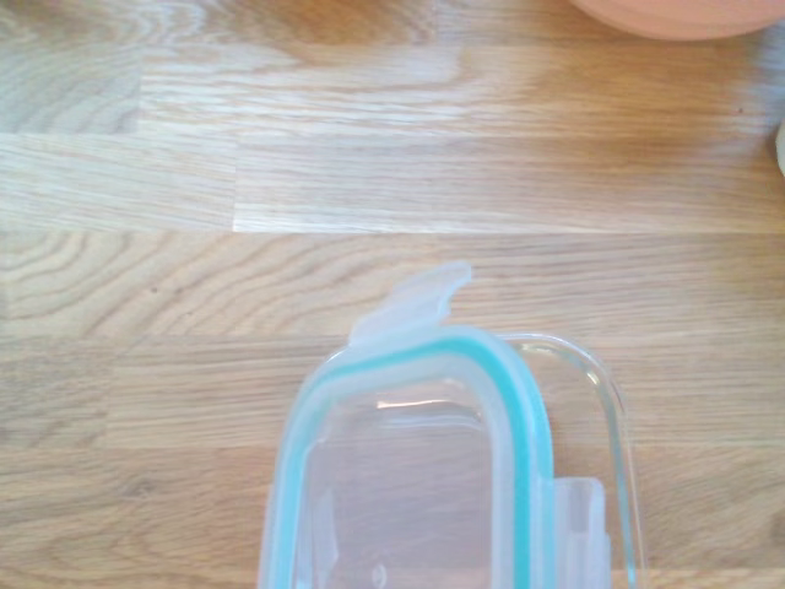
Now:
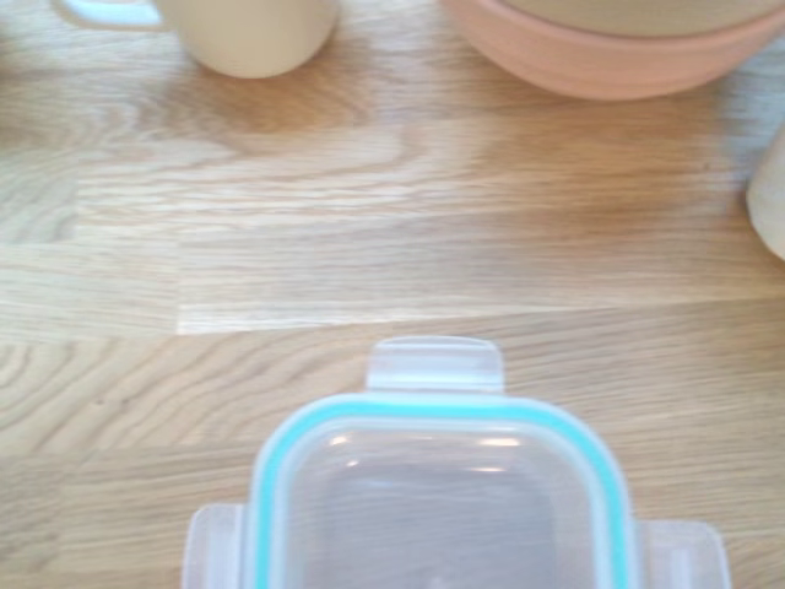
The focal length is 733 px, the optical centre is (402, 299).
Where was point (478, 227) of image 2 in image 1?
[524, 150]
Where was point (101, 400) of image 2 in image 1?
[155, 288]
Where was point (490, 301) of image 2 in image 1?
[530, 220]
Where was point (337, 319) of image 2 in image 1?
[386, 227]
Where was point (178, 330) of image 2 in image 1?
[233, 227]
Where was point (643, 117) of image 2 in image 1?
[685, 58]
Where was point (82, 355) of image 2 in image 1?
[143, 242]
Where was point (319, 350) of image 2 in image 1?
[368, 254]
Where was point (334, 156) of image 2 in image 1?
[389, 72]
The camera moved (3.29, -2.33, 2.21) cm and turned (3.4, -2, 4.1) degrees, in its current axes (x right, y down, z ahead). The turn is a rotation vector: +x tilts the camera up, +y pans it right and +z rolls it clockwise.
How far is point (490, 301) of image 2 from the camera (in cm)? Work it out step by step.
Match in image 1: (530, 220)
Lens distortion: small
Without the rotation = (530, 220) rotated by (-3.4, 2, -4.1) degrees = (551, 254)
Parallax in x = 551 − 490 = 61 px
Pixels from centre = 551 − 402 = 149 px
Depth = (focal length × move right − pixels from centre × move ahead) ÷ parallax = (733 × 3.29 − 149 × 2.21) ÷ 61 = (2411.57 − 329.29) ÷ 61 = 2082.28 ÷ 61 = 34.1 cm
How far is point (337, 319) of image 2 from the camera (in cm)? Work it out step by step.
Match in image 1: (386, 227)
Lens distortion: small
Without the rotation = (386, 227) rotated by (-3.4, 2, -4.1) degrees = (408, 271)
Parallax in x = 408 − 337 = 71 px
Pixels from centre = 408 − 402 = 6 px
Depth = (focal length × move right − pixels from centre × move ahead) ÷ parallax = (733 × 3.29 − 6 × 2.21) ÷ 71 = (2411.57 − 13.26) ÷ 71 = 2398.31 ÷ 71 = 33.8 cm
